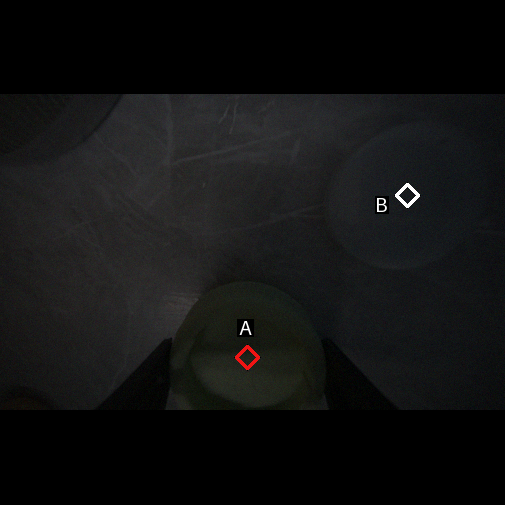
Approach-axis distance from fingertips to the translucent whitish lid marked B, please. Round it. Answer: Roughly 2 centimetres
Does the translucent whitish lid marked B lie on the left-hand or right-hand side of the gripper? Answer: Right
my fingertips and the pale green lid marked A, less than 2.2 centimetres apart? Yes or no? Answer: Yes
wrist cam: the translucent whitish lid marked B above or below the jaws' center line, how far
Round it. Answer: Up 7 centimetres
